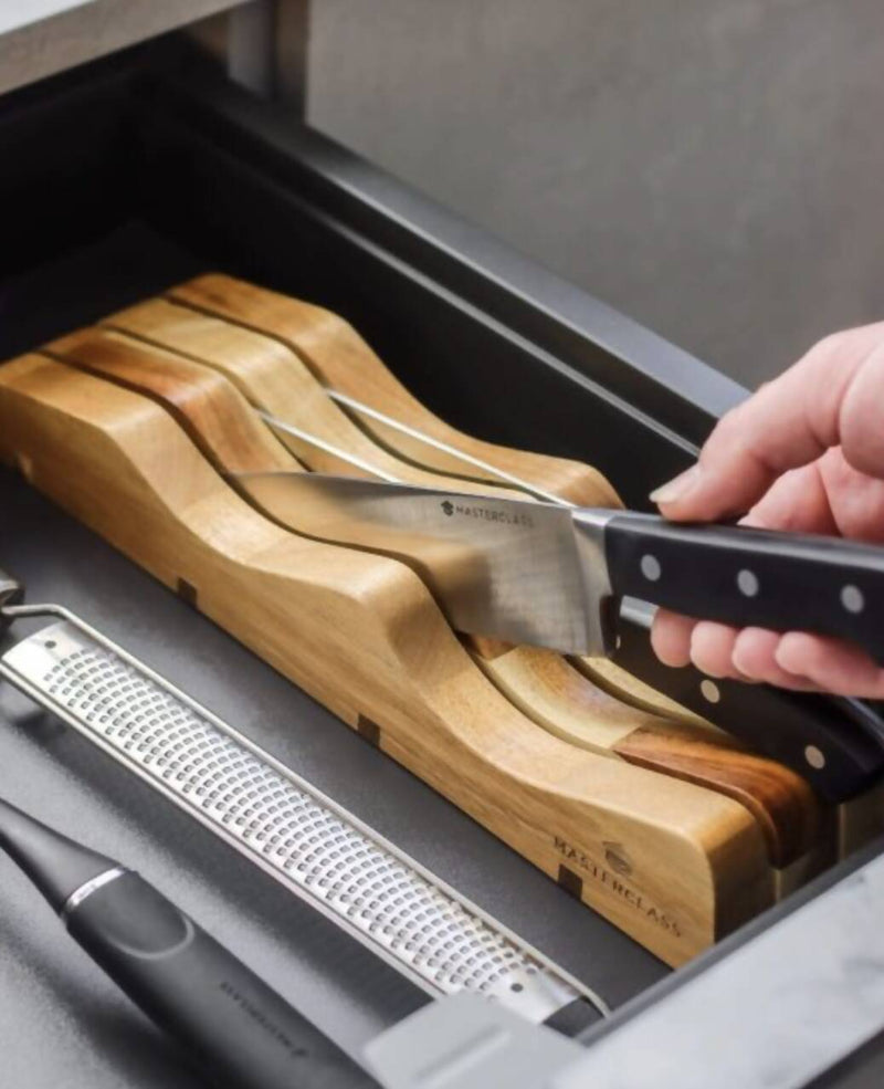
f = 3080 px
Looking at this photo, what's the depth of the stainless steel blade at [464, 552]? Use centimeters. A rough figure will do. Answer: About 99 cm.
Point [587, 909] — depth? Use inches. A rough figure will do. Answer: About 38 in.
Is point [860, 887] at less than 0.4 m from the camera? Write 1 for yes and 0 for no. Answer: 0
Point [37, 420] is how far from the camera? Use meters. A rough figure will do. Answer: About 1.09 m.
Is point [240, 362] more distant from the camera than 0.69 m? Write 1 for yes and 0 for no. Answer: 1
